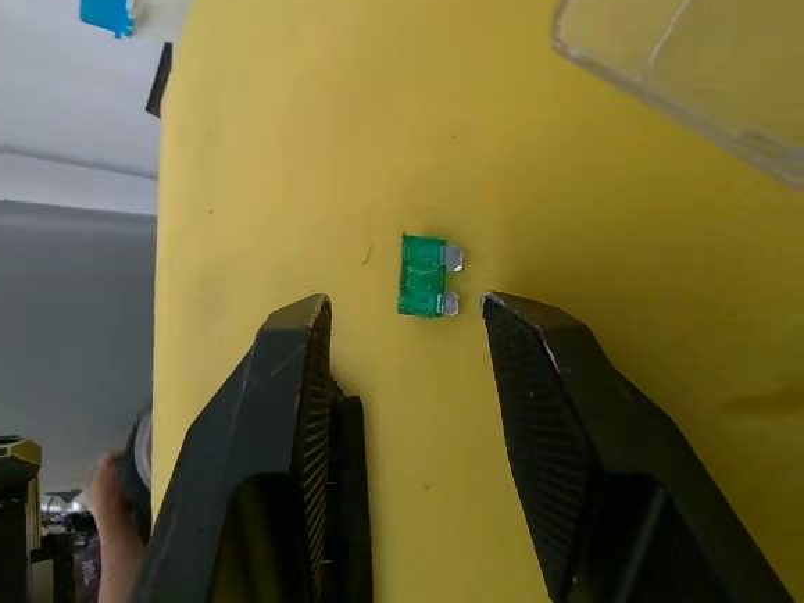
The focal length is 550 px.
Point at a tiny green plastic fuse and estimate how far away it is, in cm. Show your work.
Pixel: (425, 277)
Edge pixels: (427, 318), (434, 236)
Size in the image = sqrt((434 - 427)**2 + (318 - 236)**2) = 82 px
Actual size ~ 1.7 cm
Depth = focal length * actual size / size in the image = 550 * 1.7 / 82 = 11.4 cm
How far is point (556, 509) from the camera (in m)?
0.070
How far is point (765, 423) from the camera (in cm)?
6.4
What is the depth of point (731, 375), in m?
0.067
